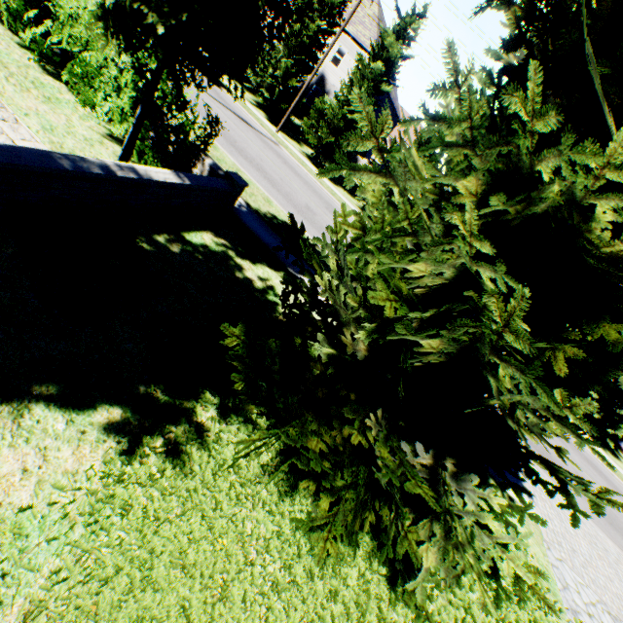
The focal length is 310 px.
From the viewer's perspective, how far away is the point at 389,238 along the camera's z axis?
2.70 meters

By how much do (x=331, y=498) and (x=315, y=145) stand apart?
24189mm

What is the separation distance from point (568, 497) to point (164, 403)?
4.62 m

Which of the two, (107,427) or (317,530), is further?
(317,530)

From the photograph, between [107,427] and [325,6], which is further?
[325,6]

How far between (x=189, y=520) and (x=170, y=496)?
0.94ft

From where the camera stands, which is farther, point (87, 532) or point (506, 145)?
point (87, 532)

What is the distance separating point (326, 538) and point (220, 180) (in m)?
6.77

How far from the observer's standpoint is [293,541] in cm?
345

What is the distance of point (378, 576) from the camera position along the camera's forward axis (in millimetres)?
3834

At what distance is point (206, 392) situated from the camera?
13.1ft

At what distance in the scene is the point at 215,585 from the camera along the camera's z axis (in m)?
2.72

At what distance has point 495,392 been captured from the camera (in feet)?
7.55

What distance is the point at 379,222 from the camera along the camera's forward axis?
2869 millimetres

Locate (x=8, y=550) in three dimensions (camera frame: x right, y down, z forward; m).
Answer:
(-2.10, 1.66, 2.16)

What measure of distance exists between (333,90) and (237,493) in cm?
3251

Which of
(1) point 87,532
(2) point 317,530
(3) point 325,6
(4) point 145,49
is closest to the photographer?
(1) point 87,532

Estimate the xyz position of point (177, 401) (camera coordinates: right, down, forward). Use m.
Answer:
(-1.59, 1.07, 3.71)

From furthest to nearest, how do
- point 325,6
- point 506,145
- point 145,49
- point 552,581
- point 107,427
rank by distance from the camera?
1. point 325,6
2. point 552,581
3. point 145,49
4. point 107,427
5. point 506,145

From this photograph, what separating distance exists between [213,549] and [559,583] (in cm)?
778

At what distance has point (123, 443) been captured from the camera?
305cm

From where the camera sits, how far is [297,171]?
17.6 m

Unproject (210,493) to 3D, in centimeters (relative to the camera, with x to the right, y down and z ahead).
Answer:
(-105, 190, 326)
